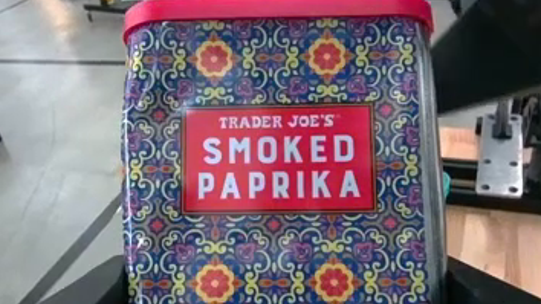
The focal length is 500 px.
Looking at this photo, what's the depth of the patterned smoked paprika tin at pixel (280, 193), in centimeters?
9.1 cm

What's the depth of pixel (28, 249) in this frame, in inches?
80.9 in

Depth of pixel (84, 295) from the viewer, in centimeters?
8.0 cm

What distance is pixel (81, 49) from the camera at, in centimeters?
407.4 cm

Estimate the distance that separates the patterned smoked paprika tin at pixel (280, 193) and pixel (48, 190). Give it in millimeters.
2582 mm

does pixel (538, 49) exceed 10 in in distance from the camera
nope

